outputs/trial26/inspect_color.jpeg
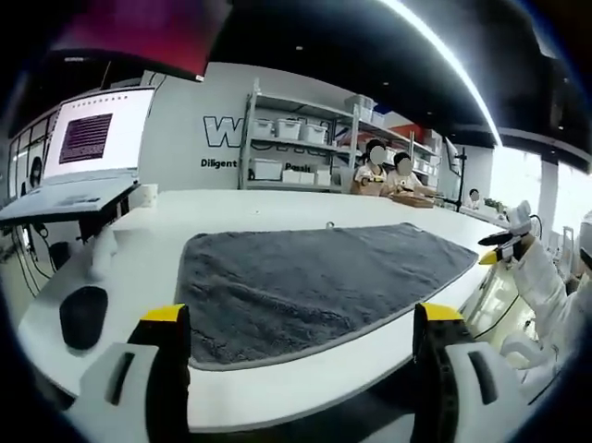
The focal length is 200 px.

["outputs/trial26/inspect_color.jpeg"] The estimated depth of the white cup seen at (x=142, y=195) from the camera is 56.3 cm.
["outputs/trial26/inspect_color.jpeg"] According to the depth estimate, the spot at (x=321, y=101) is 291.5 cm from the camera.
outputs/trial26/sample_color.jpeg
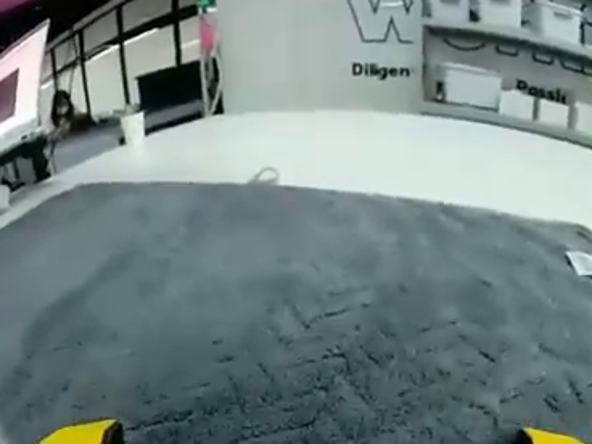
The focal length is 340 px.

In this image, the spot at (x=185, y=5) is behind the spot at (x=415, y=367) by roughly 310.2 cm.
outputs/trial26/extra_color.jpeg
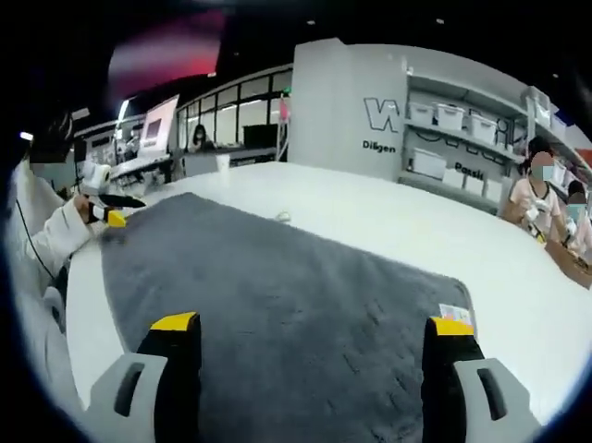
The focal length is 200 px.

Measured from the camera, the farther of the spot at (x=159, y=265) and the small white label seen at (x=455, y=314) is the spot at (x=159, y=265).
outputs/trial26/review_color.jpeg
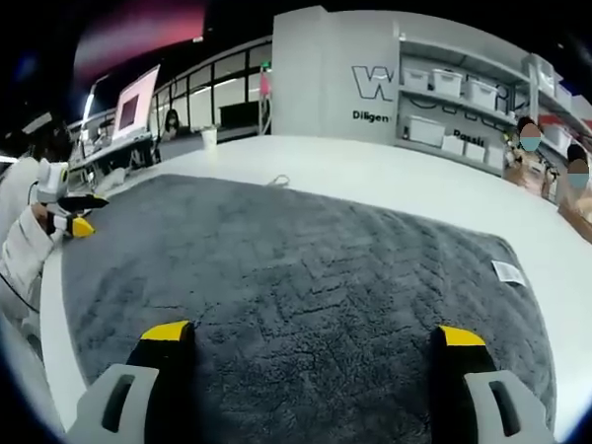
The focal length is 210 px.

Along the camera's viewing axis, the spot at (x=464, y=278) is 13.2 cm out.
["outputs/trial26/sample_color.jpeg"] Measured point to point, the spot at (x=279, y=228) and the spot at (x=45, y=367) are 19.7 cm apart.
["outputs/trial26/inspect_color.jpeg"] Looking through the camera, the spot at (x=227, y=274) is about 25.9 cm away.
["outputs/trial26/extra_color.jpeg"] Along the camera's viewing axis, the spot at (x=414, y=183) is 215.2 cm out.
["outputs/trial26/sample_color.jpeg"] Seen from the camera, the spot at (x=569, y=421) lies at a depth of 8.9 cm.
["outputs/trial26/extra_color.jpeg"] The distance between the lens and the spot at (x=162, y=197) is 51.2 cm.
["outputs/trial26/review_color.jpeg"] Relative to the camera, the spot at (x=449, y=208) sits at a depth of 26.6 cm.
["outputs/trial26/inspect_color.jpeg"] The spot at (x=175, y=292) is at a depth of 20.0 cm.
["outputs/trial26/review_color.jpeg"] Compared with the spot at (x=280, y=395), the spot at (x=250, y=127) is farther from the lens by 259.9 cm.
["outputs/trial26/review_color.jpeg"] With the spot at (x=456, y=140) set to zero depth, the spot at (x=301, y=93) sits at 90.0 cm.
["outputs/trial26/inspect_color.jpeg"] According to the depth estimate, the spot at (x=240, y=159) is 265.5 cm from the camera.
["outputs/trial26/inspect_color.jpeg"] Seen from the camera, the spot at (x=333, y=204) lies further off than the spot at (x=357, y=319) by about 70.6 cm.
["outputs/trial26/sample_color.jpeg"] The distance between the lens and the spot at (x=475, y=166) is 43.2 cm.
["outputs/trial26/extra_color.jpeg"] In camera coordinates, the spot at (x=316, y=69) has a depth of 218.0 cm.
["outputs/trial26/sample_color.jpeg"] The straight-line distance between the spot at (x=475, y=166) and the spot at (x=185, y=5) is 403.8 cm.
